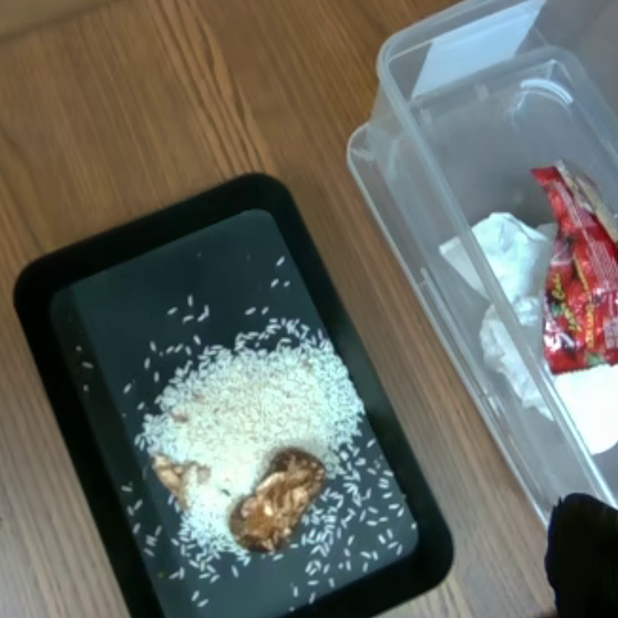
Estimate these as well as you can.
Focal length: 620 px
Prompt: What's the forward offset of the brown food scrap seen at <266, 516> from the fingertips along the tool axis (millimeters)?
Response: 212 mm more.

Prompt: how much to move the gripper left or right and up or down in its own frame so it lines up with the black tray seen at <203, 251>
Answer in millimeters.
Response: The sideways and vertical offset from the gripper's axis to the black tray seen at <203, 251> is 38 mm to the left and 82 mm down.

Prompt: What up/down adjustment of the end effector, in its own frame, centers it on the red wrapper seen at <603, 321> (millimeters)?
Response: The up/down offset of the red wrapper seen at <603, 321> from the tool axis, in the gripper's own frame, is 96 mm down.

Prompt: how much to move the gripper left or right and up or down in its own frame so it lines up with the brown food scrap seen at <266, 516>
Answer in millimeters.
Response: Move 5 mm to the right and 214 mm down.

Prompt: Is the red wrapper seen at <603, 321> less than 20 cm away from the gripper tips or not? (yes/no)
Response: No.

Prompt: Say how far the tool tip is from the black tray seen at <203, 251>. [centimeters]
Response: I'd put it at 33.7 cm.

